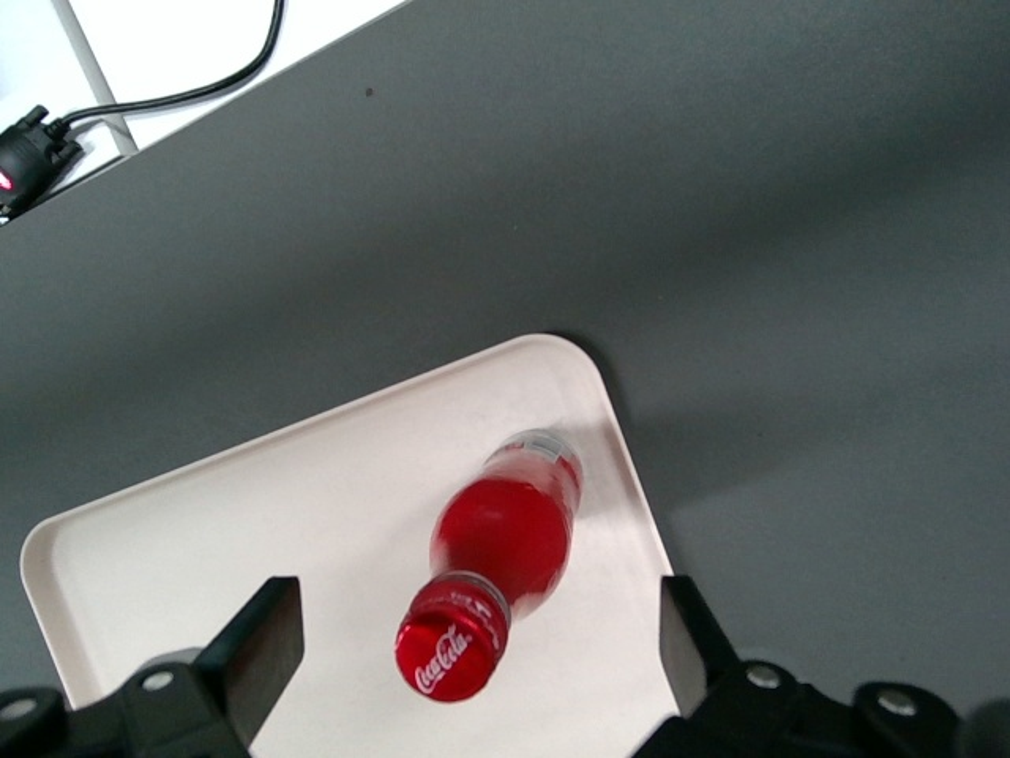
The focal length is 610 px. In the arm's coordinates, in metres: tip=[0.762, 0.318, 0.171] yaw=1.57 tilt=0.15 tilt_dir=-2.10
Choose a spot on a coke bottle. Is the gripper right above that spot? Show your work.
Coke bottle: pixel (505, 559)
Where the gripper would land: (505, 527)
Offset right in the image ~ 0.002 m
Offset up in the image ~ -0.008 m
Image right, in the arm's axes = (cos(yaw), sin(yaw)) = (cos(1.57), sin(1.57)) = (0.001, 1.000)
Image up, in the arm's axes = (-sin(yaw), cos(yaw)) = (-1.000, 0.001)
Move = offset right * image right + offset up * image up = 0.002 * (0.001, 1.000) + (-0.008) * (-1.000, 0.001) = (0.008, 0.002) m
Goal = tip + move = (0.762, 0.318) + (0.008, 0.002) = (0.770, 0.320) m
Distance to move = sqrt(0.008**2 + 0.002**2) = 0.008 m
Lined up (within 0.02 m)? 0.008 < 0.02, so yes
